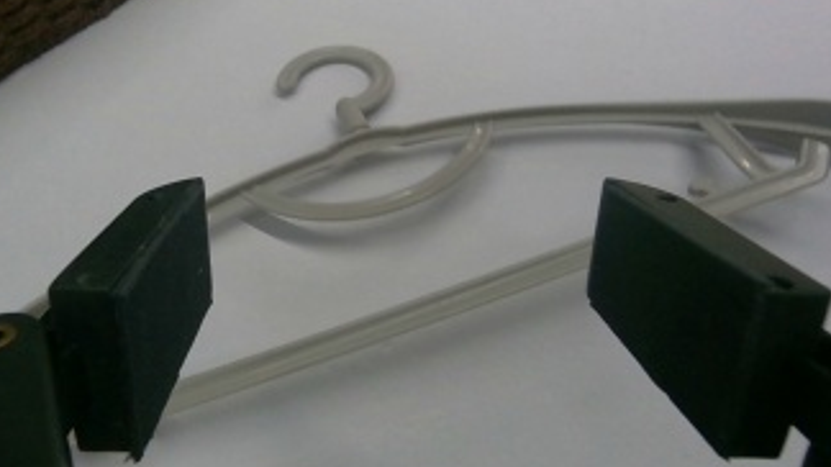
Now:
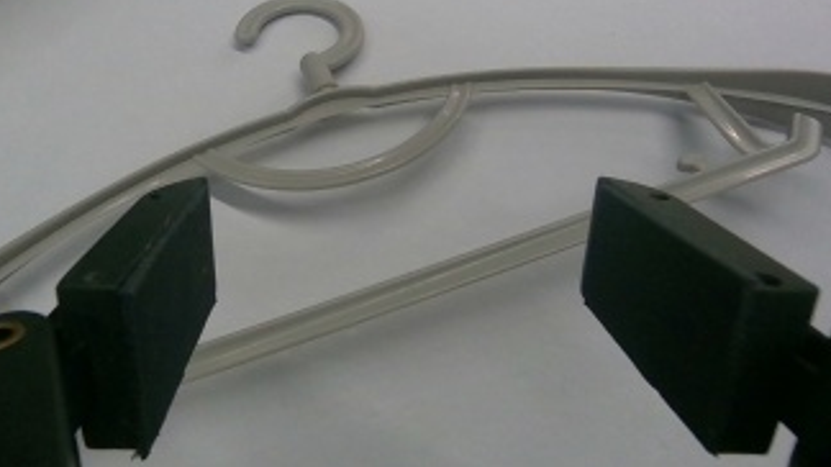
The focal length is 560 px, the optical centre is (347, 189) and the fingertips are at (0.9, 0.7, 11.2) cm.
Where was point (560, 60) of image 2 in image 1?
[578, 97]
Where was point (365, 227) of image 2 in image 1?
[396, 253]
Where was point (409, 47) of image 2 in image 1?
[436, 91]
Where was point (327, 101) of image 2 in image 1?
[360, 140]
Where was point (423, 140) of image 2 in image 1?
[448, 173]
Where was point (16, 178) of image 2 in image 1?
[83, 216]
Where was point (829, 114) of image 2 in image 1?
out of view
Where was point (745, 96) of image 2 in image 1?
[755, 125]
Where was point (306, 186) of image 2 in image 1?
[341, 216]
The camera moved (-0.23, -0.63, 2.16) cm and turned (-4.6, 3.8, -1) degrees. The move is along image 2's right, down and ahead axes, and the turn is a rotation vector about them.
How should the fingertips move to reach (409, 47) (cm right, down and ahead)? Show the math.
Same point in image 1: (436, 91)
Lens distortion: small
Without the rotation = (436, 91) rotated by (4.6, -3.8, 1) degrees = (402, 46)
Shift in x = 402 − 409 = -7 px, too small to triangulate
Depth by eye ≈ 28.0 cm
Right of the camera = (x − centre x) × depth ÷ focal length = (409 − 347) × 28.0 ÷ 560 = 3.1 cm
Down from the camera = (y − centre y) × depth ÷ focal length = (47 − 189) × 28.0 ÷ 560 = -7.1 cm
From the fingertips = (right, down, depth) − fingertips = (3.1, -7.1, 28.0) − (0.9, 0.7, 11.2) = (2.2, -7.8, 16.8) cm
Would closing now pinch that exact spot? no
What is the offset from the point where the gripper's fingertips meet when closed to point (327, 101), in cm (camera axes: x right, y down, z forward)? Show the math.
Same point in image 1: (360, 140)
Lens distortion: small
Without the rotation = (360, 140) rotated by (4.6, -3.8, 1) degrees = (324, 94)
Shift in y = 94 − 101 = -7 px, too small to triangulate
Depth by eye ≈ 24.9 cm
Right of the camera = (x − centre x) × depth ÷ focal length = (327 − 347) × 24.9 ÷ 560 = -0.9 cm
Down from the camera = (y − centre y) × depth ÷ focal length = (101 − 189) × 24.9 ÷ 560 = -3.9 cm
From the fingertips = (right, down, depth) − fingertips = (-0.9, -3.9, 24.9) − (0.9, 0.7, 11.2) = (-1.8, -4.6, 13.7) cm
Would closing now pinch that exact spot? no
